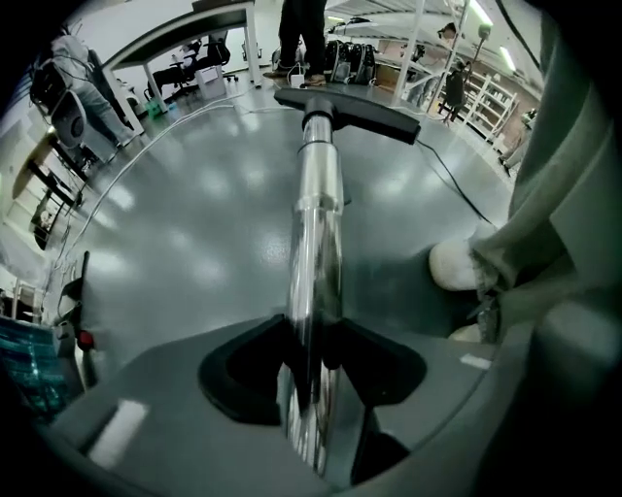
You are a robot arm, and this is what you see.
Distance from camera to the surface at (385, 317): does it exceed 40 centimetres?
no
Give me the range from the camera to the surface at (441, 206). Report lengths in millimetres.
About 269 millimetres.
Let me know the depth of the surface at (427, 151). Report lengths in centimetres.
Maybe 36.7 centimetres.
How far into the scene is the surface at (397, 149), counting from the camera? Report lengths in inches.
About 13.8 inches.
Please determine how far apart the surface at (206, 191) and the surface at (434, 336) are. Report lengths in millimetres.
About 502 millimetres, straight-line.
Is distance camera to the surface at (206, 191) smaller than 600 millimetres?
yes
